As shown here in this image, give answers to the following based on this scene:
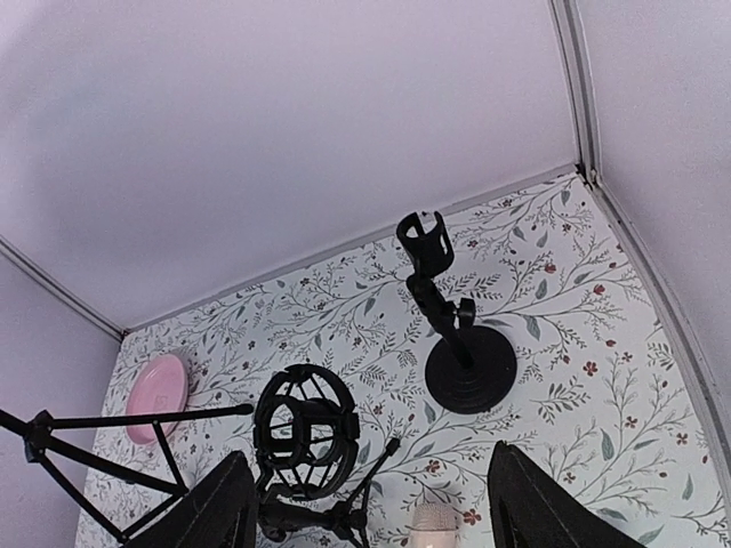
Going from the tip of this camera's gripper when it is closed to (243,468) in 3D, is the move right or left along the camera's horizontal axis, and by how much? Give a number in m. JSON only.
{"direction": "left", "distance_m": 0.033}

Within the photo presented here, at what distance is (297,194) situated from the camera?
2.052 feet

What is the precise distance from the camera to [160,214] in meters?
0.642

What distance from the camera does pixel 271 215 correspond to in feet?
2.157

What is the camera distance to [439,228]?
308 mm

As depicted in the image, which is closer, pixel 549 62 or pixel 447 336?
pixel 447 336

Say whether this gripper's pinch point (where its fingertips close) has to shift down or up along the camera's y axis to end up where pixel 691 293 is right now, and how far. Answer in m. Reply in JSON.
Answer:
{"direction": "up", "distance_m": 0.026}

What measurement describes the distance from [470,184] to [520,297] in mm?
228

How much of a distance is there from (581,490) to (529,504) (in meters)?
0.343

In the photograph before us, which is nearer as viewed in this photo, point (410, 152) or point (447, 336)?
point (447, 336)

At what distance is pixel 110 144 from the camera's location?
522 mm

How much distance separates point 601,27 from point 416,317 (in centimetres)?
45.0

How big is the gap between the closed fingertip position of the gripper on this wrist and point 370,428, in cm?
39.5

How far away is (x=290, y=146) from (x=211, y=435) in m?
0.478

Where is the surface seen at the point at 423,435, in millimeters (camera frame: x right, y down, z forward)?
(66, 192, 426)

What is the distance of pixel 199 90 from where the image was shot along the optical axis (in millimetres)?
476

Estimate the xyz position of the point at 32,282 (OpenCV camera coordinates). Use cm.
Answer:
(-84.5, 2.8, 73.2)

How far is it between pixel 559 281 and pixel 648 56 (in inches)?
11.57

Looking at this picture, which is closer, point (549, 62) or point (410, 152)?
point (549, 62)

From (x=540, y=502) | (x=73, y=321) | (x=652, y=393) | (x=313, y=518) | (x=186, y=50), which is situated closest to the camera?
(x=540, y=502)

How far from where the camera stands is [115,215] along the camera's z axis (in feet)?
2.080

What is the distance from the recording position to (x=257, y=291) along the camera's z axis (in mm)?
732

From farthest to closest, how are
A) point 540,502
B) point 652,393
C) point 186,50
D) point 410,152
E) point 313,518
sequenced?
1. point 410,152
2. point 186,50
3. point 652,393
4. point 313,518
5. point 540,502

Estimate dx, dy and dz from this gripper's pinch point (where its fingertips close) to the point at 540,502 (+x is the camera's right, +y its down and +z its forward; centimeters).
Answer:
(3.4, -0.5, -2.9)

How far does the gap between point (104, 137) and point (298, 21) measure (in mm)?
370

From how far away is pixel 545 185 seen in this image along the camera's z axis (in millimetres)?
561

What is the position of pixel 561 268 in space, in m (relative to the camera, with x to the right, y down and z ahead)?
(0.255, -0.004, 0.467)
